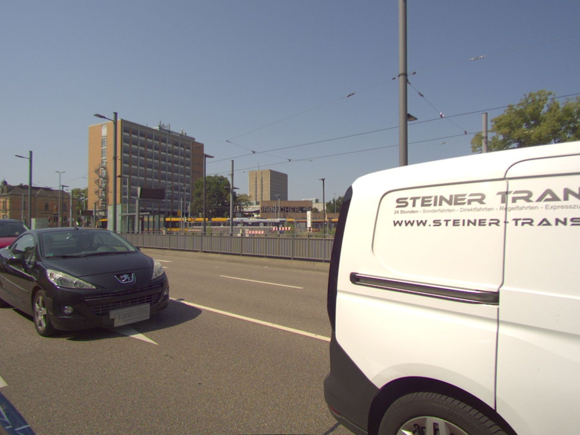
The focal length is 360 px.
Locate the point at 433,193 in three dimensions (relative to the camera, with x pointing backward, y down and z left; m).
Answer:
(-1.76, -0.11, -0.69)

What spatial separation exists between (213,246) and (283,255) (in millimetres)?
4268

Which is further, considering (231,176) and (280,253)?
(231,176)

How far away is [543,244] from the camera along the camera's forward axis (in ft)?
4.79

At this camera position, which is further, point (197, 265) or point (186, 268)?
point (197, 265)

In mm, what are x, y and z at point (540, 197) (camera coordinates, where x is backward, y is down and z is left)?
(-1558, -80, -1053)

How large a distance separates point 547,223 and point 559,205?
0.28 feet

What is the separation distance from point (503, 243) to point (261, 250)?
13.2 meters

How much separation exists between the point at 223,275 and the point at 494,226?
9.98 metres

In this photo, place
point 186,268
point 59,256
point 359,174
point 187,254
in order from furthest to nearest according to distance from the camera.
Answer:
point 187,254, point 186,268, point 59,256, point 359,174

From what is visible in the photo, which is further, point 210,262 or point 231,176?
point 231,176

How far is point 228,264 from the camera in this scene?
1479cm

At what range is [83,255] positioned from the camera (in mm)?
5108

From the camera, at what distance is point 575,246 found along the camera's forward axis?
1.43m

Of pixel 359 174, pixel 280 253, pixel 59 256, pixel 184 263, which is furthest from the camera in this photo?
pixel 184 263

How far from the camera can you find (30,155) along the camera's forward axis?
36.8 meters

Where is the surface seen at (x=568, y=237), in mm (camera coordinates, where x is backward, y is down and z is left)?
(-1451, 78, -1087)

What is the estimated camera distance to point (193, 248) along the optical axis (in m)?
17.5

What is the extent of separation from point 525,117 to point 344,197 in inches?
37.2

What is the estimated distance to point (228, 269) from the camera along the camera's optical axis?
1268 cm

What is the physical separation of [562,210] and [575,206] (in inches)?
1.7

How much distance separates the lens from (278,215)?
76.0 m

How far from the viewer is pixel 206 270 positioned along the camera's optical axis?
41.2 ft
